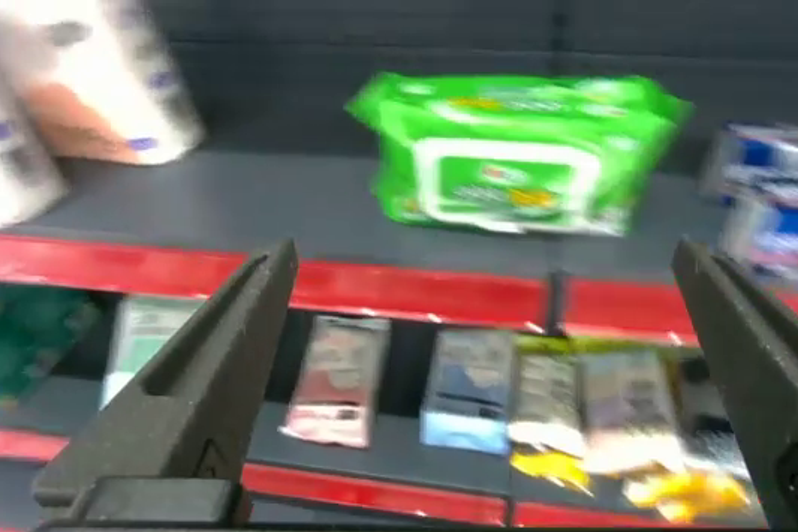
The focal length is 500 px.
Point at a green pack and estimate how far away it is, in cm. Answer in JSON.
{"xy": [514, 150], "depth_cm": 31.3}
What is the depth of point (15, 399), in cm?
74.3
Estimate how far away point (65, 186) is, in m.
0.44
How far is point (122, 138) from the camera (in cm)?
44.6
